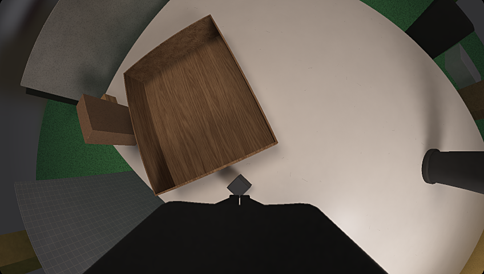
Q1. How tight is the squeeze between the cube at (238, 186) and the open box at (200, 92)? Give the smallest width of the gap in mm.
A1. 23 mm.

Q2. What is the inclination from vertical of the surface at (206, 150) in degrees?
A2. 90 degrees.

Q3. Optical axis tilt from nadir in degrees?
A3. 11 degrees.

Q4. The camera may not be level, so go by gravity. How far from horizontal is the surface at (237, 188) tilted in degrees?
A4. 0 degrees.

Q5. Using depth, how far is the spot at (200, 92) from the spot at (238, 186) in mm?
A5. 213 mm.

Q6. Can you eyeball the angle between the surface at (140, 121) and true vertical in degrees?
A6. 0 degrees.

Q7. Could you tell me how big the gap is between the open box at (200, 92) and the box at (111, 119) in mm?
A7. 41 mm.

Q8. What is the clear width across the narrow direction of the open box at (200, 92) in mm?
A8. 237 mm.

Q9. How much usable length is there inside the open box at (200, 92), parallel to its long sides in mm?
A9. 286 mm.

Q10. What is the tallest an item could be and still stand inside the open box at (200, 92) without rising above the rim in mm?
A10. 75 mm.

